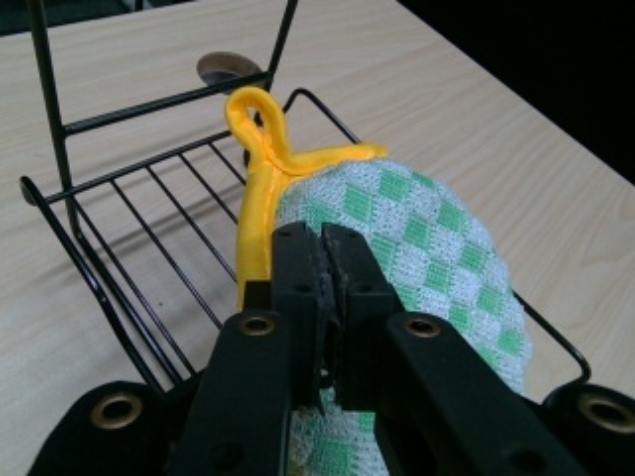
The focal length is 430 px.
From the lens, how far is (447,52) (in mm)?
436

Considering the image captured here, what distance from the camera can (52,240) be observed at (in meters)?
0.190

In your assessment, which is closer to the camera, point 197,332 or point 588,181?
point 197,332

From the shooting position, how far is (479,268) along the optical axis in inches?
5.66

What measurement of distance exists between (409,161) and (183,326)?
0.660 feet

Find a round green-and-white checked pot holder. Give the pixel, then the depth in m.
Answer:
[423,238], 0.138 m

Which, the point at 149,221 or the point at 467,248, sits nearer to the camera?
the point at 467,248

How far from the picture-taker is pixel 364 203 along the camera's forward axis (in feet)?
0.437

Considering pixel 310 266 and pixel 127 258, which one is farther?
pixel 127 258

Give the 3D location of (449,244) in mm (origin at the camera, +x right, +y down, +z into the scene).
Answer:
(42, 2, 142)

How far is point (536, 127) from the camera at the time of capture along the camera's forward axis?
0.408 m

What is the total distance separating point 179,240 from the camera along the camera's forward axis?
21.3cm

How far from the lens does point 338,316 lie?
84 mm

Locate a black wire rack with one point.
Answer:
(155, 246)

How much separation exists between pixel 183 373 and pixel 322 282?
0.377 feet

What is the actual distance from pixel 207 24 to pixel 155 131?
133 mm

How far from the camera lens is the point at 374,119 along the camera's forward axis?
0.330 m

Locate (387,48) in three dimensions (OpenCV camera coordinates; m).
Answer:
(0.064, -0.175, 0.402)

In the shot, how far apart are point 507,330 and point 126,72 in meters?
0.264
